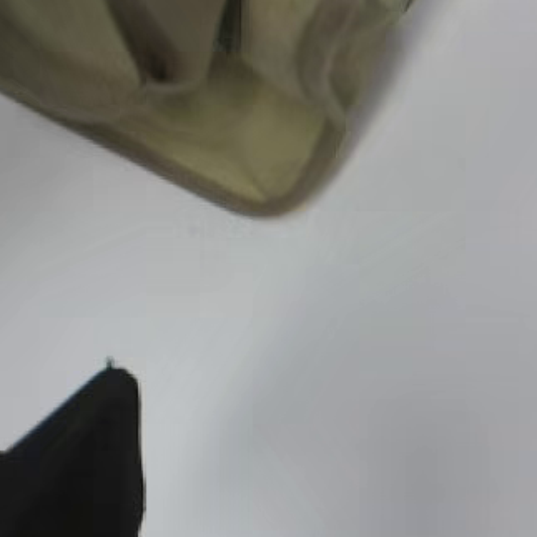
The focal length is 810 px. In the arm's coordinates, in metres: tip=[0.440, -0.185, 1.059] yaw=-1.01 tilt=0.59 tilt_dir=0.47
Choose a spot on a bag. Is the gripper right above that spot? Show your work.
Bag: at (201, 32)
Spot straight below the gripper: (309, 404)
Gap right in the picture ≈ -0.042 m
Gap up in the picture ≈ 0.130 m
Picture right, in the arm's axes = (cos(yaw), sin(yaw)) = (cos(-1.01), sin(-1.01)) = (0.532, -0.847)
Picture up, in the arm's axes = (-sin(yaw), cos(yaw)) = (0.847, 0.532)
Move = gap right * picture right + gap up * picture up = -0.042 * (0.532, -0.847) + 0.130 * (0.847, 0.532) = (0.088, 0.105) m
Goal = tip + move = (0.440, -0.185) + (0.088, 0.105) = (0.528, -0.080) m
Length of the move = sqrt(0.088^2 + 0.105^2) = 0.137 m
Lined up (within 0.02 m)? 0.137 >= 0.02, so no
